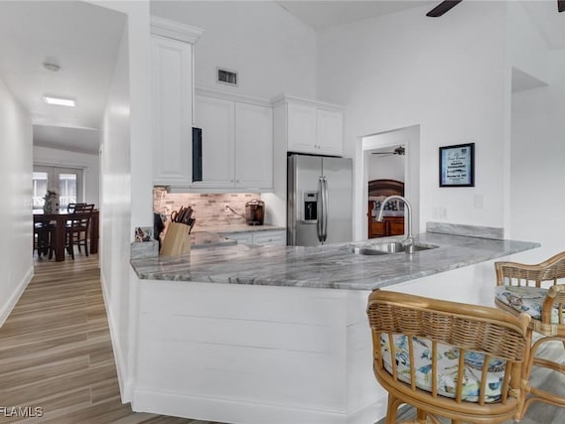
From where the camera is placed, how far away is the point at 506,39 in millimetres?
2929

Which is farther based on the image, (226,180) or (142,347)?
(226,180)

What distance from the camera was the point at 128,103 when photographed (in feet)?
6.80

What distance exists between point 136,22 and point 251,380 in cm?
210

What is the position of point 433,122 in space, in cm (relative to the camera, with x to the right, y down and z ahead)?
(154, -91, 349)

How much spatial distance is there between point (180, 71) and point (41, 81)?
5.72 feet

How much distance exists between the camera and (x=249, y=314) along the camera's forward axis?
5.74ft

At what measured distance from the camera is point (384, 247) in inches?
115

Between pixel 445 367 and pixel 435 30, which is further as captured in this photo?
pixel 435 30

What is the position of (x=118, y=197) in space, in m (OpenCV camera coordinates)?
(-1.23, -0.11, 2.65)

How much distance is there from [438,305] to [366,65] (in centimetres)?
385

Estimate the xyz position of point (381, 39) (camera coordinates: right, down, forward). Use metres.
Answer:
(1.17, -2.03, 4.05)

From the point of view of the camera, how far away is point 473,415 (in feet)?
3.51

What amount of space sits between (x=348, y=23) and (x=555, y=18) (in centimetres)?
228

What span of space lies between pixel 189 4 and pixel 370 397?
14.3 feet

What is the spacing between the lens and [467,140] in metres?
3.22

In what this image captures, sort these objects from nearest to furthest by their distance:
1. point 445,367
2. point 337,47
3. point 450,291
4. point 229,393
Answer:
point 445,367
point 229,393
point 450,291
point 337,47

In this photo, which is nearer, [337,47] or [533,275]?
[533,275]

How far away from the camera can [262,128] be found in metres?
4.33

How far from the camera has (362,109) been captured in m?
4.31

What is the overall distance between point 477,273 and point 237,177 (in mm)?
2702

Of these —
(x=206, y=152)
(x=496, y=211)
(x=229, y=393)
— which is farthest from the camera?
(x=206, y=152)

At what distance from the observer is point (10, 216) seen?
3.71 metres
